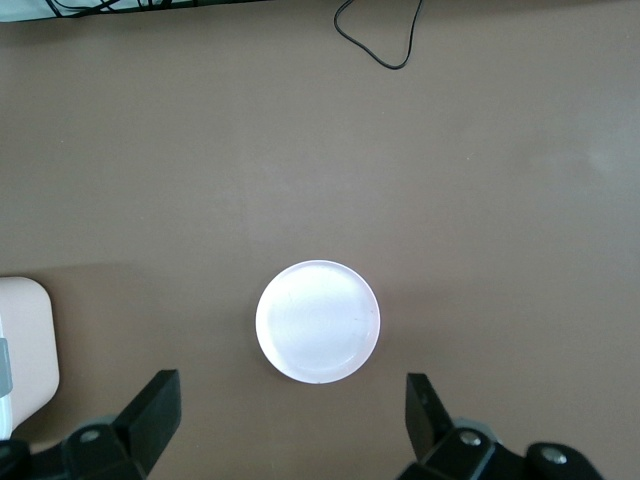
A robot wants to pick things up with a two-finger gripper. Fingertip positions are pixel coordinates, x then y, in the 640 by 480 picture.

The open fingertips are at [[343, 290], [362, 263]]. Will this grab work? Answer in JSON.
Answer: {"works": true}

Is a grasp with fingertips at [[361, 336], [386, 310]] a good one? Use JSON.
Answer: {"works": false, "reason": "slips"}

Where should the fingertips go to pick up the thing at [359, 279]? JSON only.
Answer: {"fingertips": [[251, 329], [278, 326]]}

